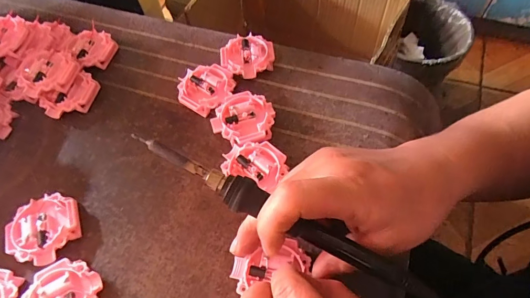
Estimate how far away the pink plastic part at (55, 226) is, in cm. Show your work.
Opposite edges: (4, 229), (81, 229)
Real size: about 5.9 cm
Size in the image = 81 - 4 = 77 px
Focal length: about 350 px
Distance = focal length * real size / size in the image = 350 * 5.9 / 77 = 26.8 cm
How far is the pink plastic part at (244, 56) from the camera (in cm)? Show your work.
Opposite edges: (220, 56), (275, 56)
Real size: about 5.5 cm
Size in the image = 275 - 220 = 55 px
Distance = focal length * real size / size in the image = 350 * 5.5 / 55 = 35.0 cm
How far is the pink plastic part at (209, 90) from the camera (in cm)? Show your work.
Opposite edges: (222, 67), (185, 106)
Real size: about 5.2 cm
Size in the image = sqrt((222 - 185)^2 + (106 - 67)^2) = 54 px
Distance = focal length * real size / size in the image = 350 * 5.2 / 54 = 33.7 cm
